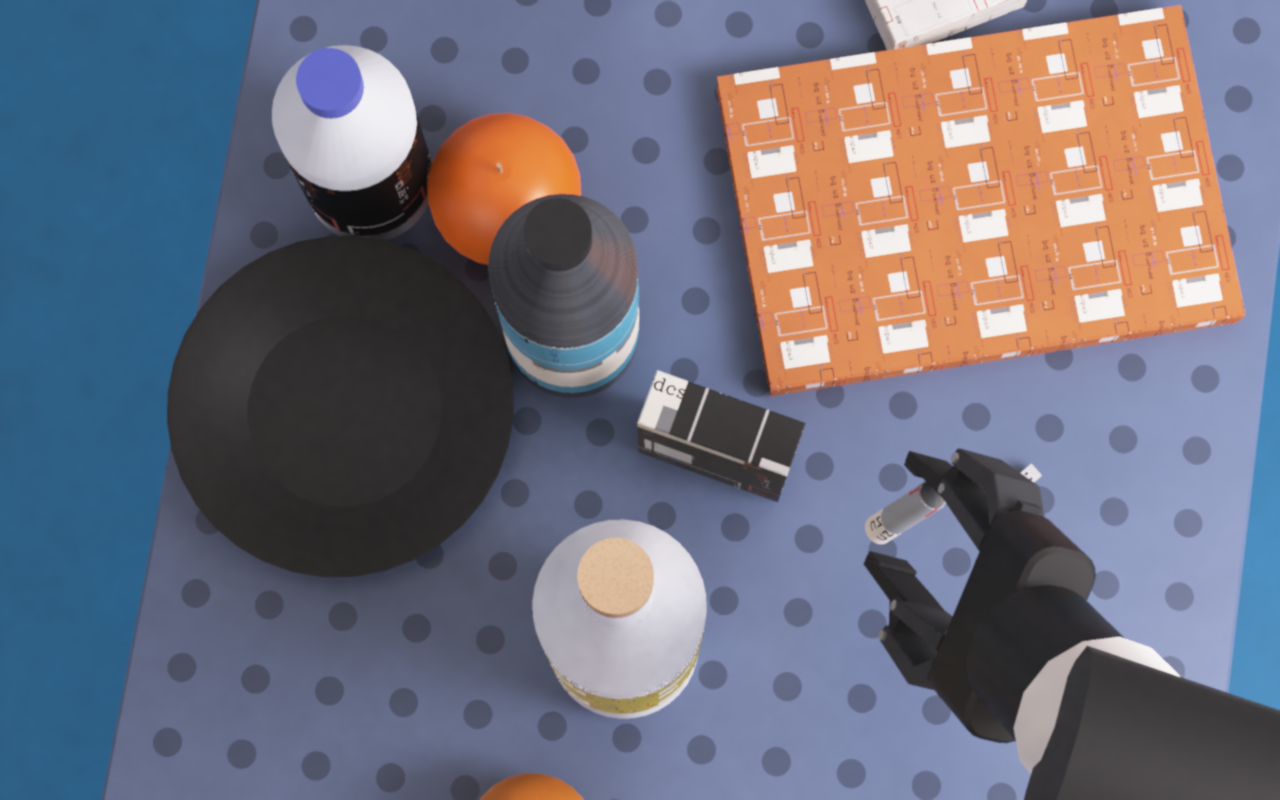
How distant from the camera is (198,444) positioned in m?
1.284

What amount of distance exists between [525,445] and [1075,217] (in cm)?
30.8

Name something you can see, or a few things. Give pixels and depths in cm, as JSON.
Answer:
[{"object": "box", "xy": [718, 436], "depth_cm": 120.9}]

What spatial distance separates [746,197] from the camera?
1304 mm

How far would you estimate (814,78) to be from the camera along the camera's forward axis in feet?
4.316

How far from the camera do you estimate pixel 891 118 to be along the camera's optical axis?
1.311 meters

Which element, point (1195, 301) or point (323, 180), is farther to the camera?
point (1195, 301)

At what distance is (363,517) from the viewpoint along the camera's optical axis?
1.285 meters

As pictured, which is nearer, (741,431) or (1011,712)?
(1011,712)

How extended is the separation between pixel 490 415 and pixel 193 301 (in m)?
0.782

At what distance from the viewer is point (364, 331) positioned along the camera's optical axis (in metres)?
1.306

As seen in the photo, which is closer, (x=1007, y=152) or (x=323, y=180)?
(x=323, y=180)

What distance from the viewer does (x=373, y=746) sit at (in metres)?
1.271

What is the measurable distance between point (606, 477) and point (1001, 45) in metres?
0.307

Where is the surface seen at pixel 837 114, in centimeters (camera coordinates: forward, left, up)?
(131.2, -10.3, 14.9)

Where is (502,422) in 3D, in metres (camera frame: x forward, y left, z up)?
(1.281, 0.070, -0.011)

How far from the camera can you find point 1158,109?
4.303ft

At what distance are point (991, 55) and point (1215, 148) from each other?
12.9 centimetres
